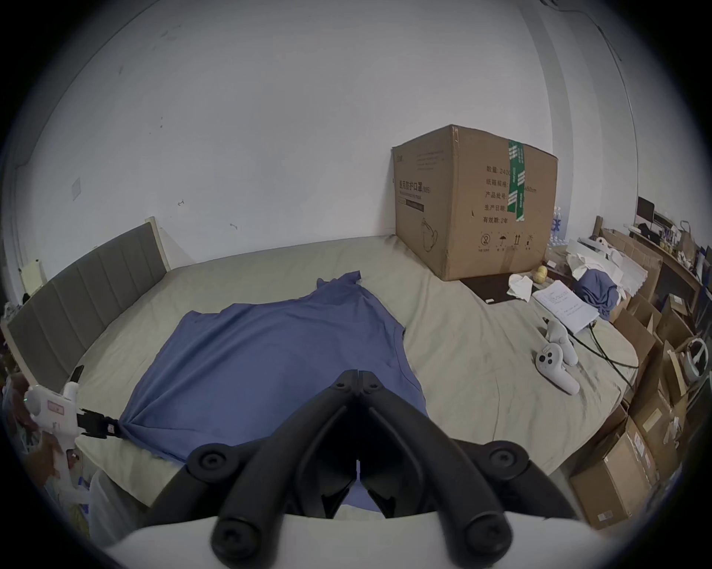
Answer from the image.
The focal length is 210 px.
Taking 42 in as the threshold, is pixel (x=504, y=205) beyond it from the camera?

No.

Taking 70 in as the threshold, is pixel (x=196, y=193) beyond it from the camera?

No.

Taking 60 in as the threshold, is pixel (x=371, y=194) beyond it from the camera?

No.

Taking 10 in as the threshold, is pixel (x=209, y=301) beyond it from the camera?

Yes.

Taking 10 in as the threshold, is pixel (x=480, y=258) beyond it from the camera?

Yes.

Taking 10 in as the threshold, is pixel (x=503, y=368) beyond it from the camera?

Yes.

